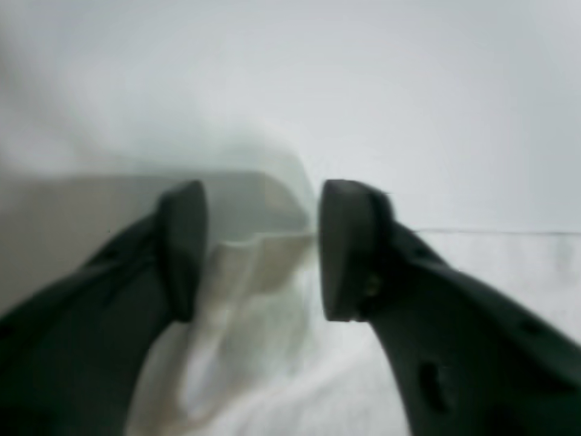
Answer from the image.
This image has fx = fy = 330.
Is the separation between the white T-shirt @ x=247, y=284 and the camera under 0.18 m? (Y/N)
Answer: Y
Is the separation between the spot at pixel x=124, y=22 and the camera under 0.05 m? (Y/N)
Answer: N
Is the separation between the spot at pixel x=486, y=241 and the camera under 0.35 m? (Y/N)
Answer: Y
Is the separation between the spot at pixel x=284, y=73 and the camera under 0.2 m? (Y/N)
Answer: Y
